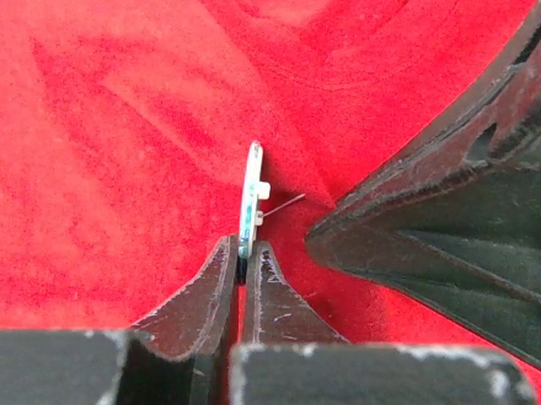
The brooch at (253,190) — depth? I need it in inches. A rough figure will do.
5 in or so.
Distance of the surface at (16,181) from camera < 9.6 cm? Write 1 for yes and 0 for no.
0
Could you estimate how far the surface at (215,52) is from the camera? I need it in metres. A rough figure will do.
That's 0.16 m.
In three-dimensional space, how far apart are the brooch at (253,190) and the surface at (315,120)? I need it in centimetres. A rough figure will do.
Straight line: 10 cm.
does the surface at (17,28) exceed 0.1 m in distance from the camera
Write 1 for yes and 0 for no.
1
